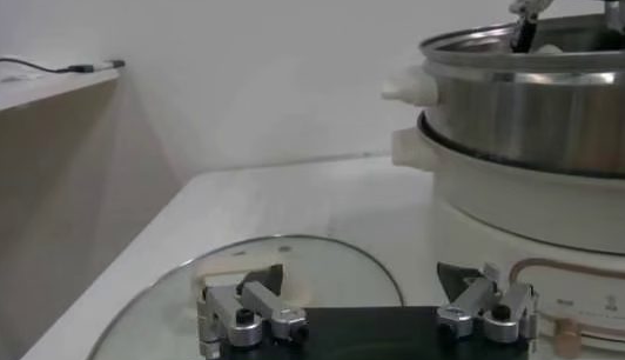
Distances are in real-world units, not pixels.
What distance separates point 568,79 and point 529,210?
9.2 cm

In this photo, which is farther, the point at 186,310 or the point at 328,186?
the point at 328,186

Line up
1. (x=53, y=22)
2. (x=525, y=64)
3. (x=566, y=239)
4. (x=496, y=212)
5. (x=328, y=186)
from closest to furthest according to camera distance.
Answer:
(x=525, y=64), (x=566, y=239), (x=496, y=212), (x=328, y=186), (x=53, y=22)

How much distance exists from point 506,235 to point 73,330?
415 mm

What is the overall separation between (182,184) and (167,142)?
0.085 metres

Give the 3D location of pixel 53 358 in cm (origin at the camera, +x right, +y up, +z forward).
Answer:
(-23.5, -16.2, 36.7)

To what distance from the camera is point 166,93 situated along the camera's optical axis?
708 mm

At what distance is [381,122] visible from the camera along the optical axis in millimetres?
686

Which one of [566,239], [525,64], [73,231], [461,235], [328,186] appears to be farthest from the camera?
[73,231]

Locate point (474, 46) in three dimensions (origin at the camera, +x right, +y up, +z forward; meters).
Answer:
(0.176, 0.145, 0.407)

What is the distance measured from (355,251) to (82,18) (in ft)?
1.990

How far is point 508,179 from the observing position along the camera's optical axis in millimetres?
257

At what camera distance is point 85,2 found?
2.175 feet

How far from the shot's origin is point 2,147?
30.43 inches

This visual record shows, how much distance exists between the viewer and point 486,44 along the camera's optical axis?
0.406 metres

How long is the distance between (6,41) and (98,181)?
27.8cm

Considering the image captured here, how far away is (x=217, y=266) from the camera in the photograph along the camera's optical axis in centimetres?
34.1

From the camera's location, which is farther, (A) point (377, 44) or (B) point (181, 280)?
(A) point (377, 44)

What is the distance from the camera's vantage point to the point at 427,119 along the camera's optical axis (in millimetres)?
348

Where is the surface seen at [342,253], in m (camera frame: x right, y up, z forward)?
(0.035, -0.083, 0.436)

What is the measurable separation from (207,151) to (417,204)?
415 millimetres

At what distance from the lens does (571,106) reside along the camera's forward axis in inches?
8.28
